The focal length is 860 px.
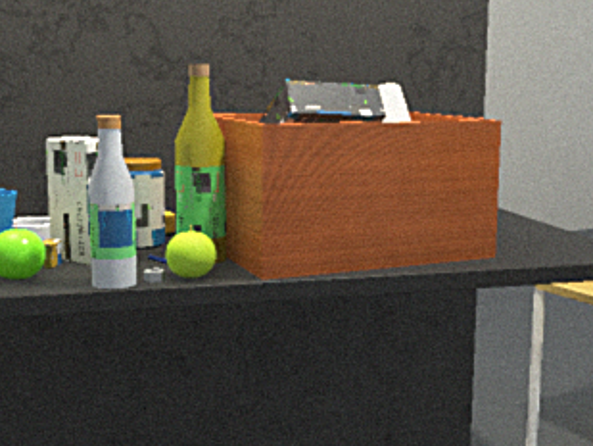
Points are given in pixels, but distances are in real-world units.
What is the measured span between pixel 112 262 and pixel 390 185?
419 millimetres

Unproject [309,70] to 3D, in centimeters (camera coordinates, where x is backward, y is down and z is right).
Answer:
(-185.7, -33.1, 3.0)

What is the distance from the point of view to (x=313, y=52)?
6.077 feet

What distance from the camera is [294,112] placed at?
50.33 inches

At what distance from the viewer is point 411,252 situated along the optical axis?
1309 mm

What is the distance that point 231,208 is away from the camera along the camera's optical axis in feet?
4.372

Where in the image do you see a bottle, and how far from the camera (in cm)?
[112,212], 115.2 cm

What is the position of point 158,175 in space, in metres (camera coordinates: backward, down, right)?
(-1.420, -0.078, -0.227)

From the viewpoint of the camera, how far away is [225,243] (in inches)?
52.80

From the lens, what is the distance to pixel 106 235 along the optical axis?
3.795 ft

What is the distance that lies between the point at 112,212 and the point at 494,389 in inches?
71.03

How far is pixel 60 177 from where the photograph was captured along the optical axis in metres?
1.328

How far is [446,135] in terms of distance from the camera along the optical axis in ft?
4.263

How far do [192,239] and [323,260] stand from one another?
19.3 centimetres
